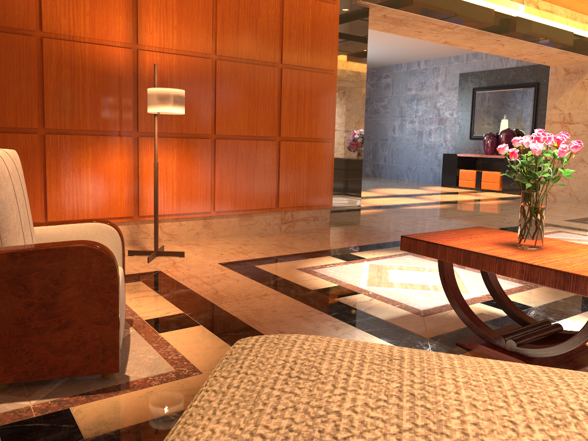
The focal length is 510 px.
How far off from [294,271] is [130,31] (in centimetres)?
265

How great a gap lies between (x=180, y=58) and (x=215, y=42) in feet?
1.43

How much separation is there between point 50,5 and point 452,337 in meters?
4.03

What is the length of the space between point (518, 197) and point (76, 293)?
415 inches

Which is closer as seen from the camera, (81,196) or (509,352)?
(509,352)

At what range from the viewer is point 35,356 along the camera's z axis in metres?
2.04

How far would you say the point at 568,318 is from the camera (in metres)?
3.13

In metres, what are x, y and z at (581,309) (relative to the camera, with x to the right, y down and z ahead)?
(1.88, 0.71, 3.33)

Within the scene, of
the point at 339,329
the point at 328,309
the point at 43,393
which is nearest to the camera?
the point at 43,393

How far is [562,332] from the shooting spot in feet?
8.62

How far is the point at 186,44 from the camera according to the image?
4962 millimetres

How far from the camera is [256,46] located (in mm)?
5404

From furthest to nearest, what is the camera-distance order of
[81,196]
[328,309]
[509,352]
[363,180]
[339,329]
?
[363,180], [81,196], [328,309], [339,329], [509,352]

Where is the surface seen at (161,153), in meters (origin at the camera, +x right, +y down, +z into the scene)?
(-1.28, -0.45, 4.94)

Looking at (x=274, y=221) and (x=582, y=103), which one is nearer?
(x=274, y=221)

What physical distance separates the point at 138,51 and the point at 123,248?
2.64 metres

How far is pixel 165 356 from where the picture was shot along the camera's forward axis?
243 centimetres

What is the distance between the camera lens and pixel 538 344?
8.49ft

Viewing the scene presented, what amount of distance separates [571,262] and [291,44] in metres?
4.13

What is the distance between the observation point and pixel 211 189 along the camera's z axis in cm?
530

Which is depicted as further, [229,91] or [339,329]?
[229,91]

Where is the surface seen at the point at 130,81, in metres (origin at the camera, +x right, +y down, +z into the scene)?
(-1.51, -1.09, 4.69)

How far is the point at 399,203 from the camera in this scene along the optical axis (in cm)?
912
